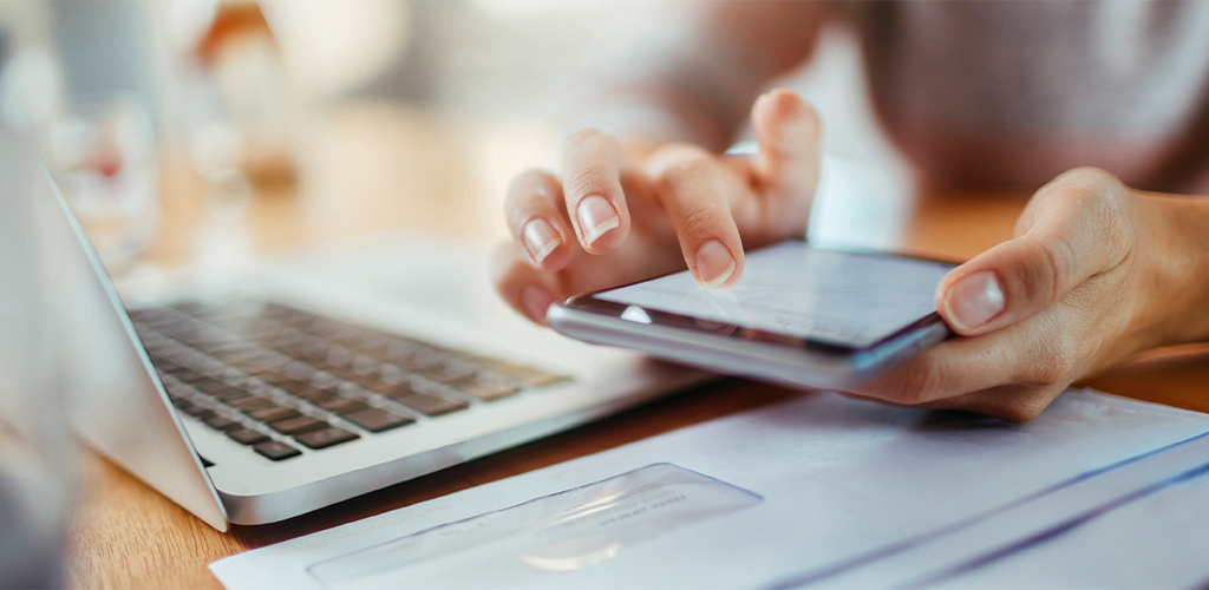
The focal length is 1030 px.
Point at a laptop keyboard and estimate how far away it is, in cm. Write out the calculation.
Location: (311, 377)
Edge pixels: (151, 358), (564, 380)
Size in pixels = sqrt((564 - 151)^2 + (380 - 358)^2) = 414 px
True size ≈ 16.8 cm
Distance from the camera = focal length * true size / size in pixels = 1030 * 16.8 / 414 = 41.8 cm
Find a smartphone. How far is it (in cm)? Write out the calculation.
Location: (775, 316)
Edge pixels: (550, 325), (935, 309)
Size in pixels = sqrt((935 - 550)^2 + (325 - 309)^2) = 385 px
True size ≈ 12.0 cm
Distance from the camera = focal length * true size / size in pixels = 1030 * 12.0 / 385 = 32.1 cm
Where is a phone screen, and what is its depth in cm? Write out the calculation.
Location: (803, 295)
Edge pixels: (595, 295), (934, 293)
Size in pixels = sqrt((934 - 595)^2 + (295 - 293)^2) = 339 px
True size ≈ 11.4 cm
Distance from the camera = focal length * true size / size in pixels = 1030 * 11.4 / 339 = 34.6 cm
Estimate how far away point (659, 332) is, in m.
0.31
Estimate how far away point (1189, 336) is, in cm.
43.3
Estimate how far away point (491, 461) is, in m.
0.36
